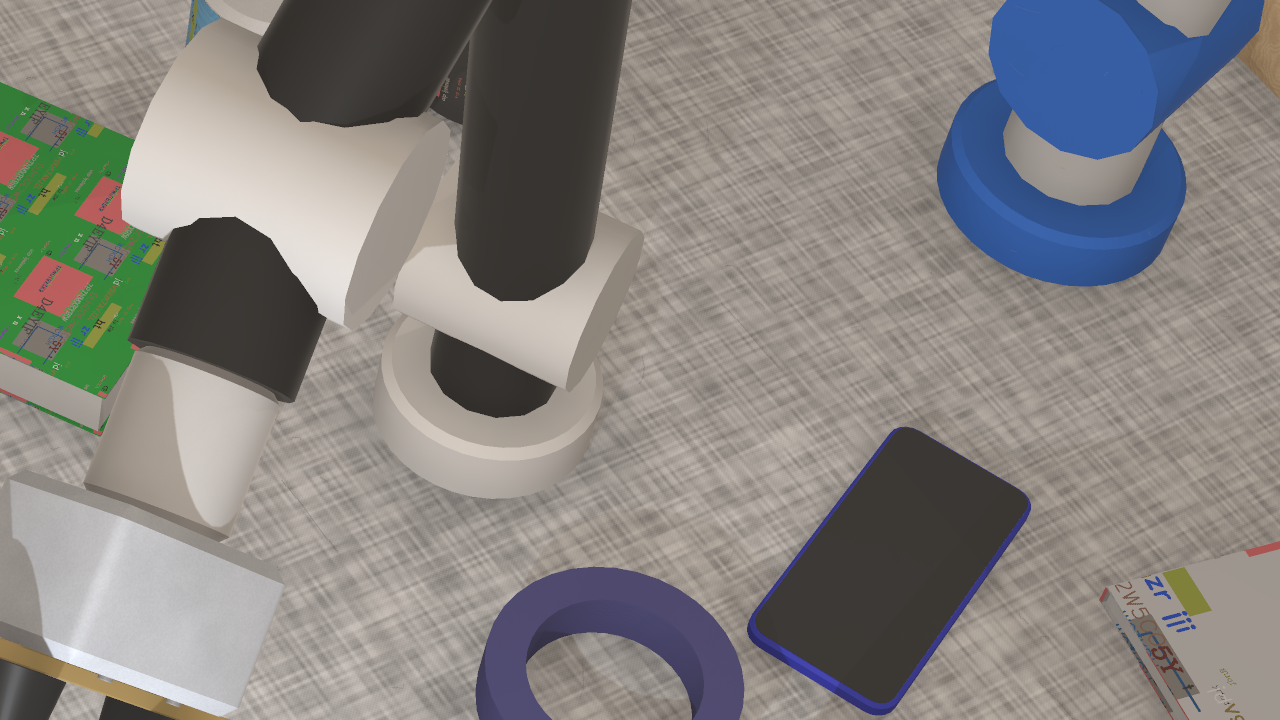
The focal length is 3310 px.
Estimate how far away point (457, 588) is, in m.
1.427
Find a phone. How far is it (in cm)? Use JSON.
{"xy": [889, 570], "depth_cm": 147.1}
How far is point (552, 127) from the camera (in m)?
1.258
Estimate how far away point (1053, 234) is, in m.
1.595
